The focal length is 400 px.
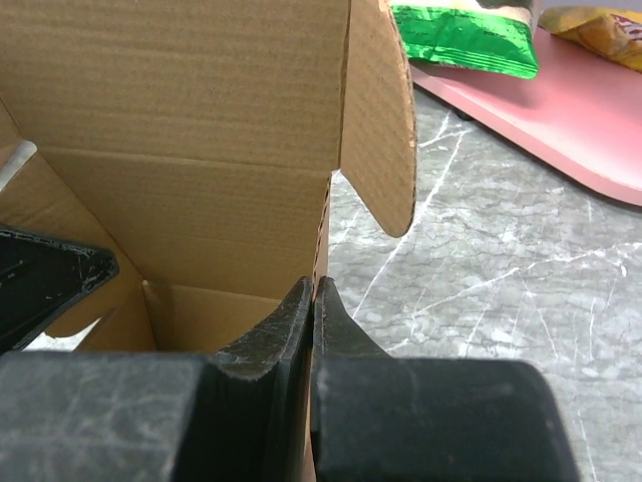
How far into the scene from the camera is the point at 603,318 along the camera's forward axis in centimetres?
27.4

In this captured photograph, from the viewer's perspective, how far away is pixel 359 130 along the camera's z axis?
0.102m

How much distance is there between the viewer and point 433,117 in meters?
0.393

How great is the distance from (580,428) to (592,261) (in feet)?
0.424

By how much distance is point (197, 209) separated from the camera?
0.152 metres

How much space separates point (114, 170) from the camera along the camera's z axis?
0.138 meters

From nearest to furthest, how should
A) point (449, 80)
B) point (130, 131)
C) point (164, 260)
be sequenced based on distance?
point (130, 131), point (164, 260), point (449, 80)

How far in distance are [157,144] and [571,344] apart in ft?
0.903

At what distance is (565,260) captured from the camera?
11.84 inches

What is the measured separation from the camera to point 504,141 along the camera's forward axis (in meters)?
0.377

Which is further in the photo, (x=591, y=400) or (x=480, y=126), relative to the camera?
(x=480, y=126)

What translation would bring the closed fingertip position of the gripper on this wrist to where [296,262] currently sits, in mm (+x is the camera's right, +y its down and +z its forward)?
(-9, -8, 22)

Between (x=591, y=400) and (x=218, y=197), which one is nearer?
(x=218, y=197)

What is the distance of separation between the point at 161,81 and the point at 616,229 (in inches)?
13.99

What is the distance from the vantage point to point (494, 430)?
0.030 meters

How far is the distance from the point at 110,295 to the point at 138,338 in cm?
3.7

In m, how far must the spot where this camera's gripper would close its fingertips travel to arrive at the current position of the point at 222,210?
0.046

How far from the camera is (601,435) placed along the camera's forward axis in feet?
0.755

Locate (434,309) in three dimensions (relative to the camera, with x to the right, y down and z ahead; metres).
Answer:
(0.074, 0.049, 0.273)

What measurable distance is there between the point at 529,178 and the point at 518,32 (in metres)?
0.121

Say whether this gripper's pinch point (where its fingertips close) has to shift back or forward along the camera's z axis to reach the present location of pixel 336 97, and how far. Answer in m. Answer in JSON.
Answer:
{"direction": "back", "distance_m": 0.042}

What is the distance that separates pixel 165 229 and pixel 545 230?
288 mm

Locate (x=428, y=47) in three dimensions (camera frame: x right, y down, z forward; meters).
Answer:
(0.092, -0.175, 0.359)

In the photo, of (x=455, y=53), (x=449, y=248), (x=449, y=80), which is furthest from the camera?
(x=449, y=80)

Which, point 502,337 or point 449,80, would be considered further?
point 449,80

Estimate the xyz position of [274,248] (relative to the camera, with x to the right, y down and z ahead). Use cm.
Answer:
(-2.3, 0.4, 16.7)

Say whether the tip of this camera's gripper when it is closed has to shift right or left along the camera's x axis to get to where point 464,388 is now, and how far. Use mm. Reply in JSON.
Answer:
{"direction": "right", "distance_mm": 17}
